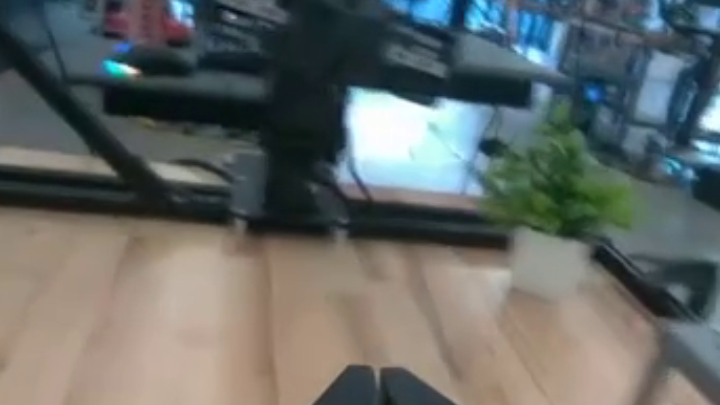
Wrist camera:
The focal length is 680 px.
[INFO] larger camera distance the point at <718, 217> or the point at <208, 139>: point at <718, 217>
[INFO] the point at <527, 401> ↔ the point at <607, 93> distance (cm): 453.7
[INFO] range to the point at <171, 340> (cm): 50.6
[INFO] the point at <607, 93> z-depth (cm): 470.3
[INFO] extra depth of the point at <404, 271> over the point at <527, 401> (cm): 17.8
